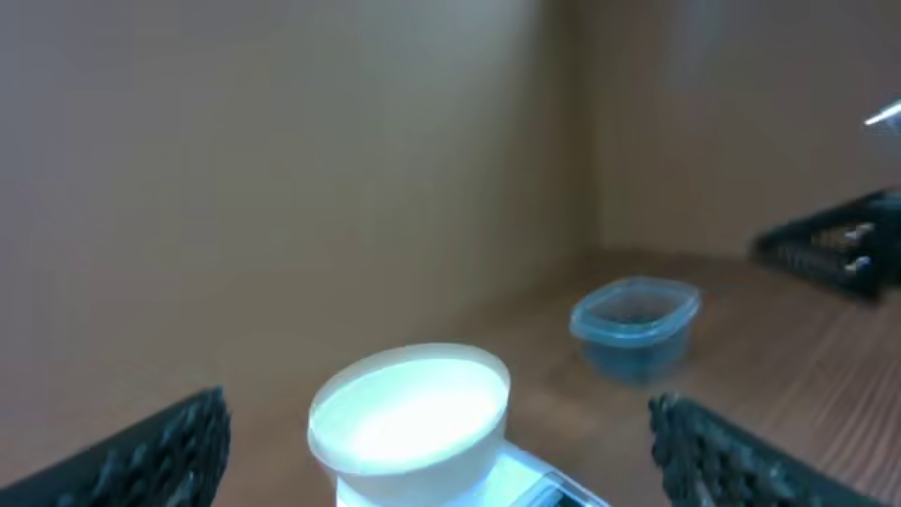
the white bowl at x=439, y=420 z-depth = 14 inches.
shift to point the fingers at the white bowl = Left: 0 inches; down: 8 inches.
